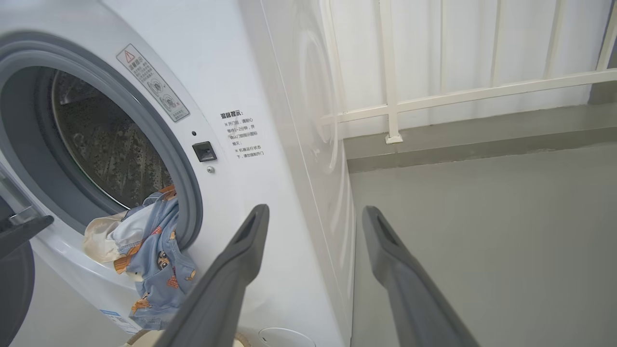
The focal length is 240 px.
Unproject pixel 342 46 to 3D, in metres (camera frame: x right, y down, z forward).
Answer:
(0.125, -0.461, 0.850)

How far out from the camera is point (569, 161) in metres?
0.721

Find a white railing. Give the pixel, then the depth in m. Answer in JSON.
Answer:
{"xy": [434, 100], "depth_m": 0.877}

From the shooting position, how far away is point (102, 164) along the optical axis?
0.481m

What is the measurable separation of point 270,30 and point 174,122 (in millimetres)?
134

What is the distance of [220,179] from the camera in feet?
0.883

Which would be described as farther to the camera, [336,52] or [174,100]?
[336,52]

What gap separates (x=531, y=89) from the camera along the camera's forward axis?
2.618 feet

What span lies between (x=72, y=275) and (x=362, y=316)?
0.599 m

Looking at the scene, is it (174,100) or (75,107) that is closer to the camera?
(174,100)

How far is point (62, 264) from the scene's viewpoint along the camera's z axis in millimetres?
432

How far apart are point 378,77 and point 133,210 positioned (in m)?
0.854

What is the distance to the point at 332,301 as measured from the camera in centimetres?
33.2

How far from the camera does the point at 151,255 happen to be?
0.347 metres

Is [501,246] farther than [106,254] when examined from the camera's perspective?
Yes

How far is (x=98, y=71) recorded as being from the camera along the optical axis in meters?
0.227

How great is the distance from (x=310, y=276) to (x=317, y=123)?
0.688ft

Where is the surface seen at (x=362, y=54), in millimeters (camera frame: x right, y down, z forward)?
(197, -434, 850)

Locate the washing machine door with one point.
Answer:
(14,275)
